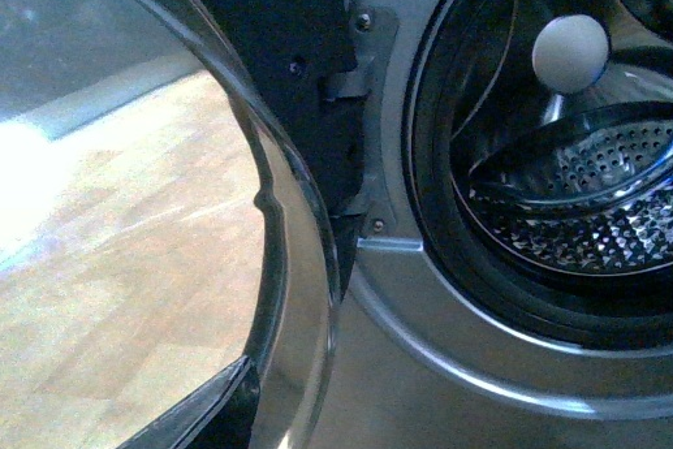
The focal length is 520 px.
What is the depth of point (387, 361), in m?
0.496
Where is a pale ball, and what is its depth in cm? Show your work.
Position in the image: (572, 51)
Endpoints: (570, 16), (570, 94)
Apparent span = 94 - 16 = 78 px
True span: about 10.8 cm
Depth = focal length * true span / apparent span = 520 * 10.8 / 78 = 72.0 cm
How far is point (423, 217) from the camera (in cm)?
41.5
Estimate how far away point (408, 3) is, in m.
0.325
